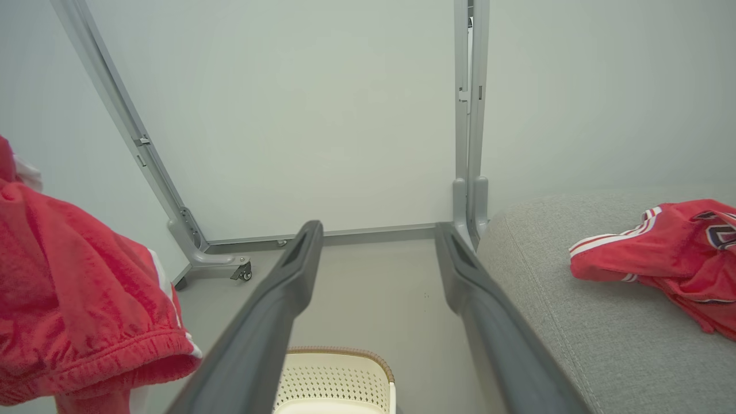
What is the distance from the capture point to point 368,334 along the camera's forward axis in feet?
2.359

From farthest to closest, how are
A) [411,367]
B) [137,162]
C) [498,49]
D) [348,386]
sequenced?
[137,162], [498,49], [411,367], [348,386]

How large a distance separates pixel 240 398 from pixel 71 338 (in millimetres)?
178

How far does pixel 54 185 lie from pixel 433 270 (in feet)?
3.201

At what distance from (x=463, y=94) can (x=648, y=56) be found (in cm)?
45.1

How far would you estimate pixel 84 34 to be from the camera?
2.257 feet

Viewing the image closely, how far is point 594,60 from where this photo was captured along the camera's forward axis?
26.84 inches

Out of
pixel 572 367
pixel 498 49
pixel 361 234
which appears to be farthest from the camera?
pixel 361 234

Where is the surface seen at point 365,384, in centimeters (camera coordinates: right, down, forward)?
(-0.3, 34.5, 53.8)

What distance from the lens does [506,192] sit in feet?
2.886

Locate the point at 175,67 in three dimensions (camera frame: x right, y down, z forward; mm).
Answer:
(-540, -389, 776)

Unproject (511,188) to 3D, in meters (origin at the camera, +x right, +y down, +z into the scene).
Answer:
(0.447, -0.054, 0.872)

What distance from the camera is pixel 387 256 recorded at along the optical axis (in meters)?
0.968

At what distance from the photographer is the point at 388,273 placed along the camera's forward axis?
89.7cm

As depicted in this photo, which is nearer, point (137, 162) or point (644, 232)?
point (644, 232)

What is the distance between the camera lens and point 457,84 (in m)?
0.750

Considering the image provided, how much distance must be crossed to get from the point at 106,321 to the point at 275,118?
2.476 feet

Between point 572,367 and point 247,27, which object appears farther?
point 247,27

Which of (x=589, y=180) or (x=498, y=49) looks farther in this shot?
(x=589, y=180)

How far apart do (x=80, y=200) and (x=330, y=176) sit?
0.628 metres

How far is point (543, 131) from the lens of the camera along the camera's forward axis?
78.0 cm

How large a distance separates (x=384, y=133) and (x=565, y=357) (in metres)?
0.677

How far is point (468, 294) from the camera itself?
0.079 metres
